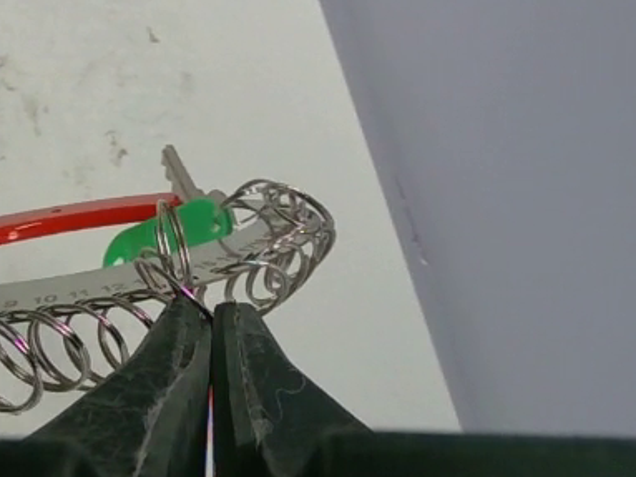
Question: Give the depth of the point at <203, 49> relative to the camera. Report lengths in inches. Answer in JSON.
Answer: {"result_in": 19.5}

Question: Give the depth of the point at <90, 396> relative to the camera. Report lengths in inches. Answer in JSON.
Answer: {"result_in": 3.4}

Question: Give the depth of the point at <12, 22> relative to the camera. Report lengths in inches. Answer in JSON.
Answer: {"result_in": 13.6}

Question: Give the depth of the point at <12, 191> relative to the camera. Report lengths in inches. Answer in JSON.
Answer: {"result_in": 12.7}

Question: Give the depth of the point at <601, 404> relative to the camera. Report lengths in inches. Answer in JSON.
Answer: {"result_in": 27.8}

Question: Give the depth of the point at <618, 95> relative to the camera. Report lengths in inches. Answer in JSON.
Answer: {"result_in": 25.1}

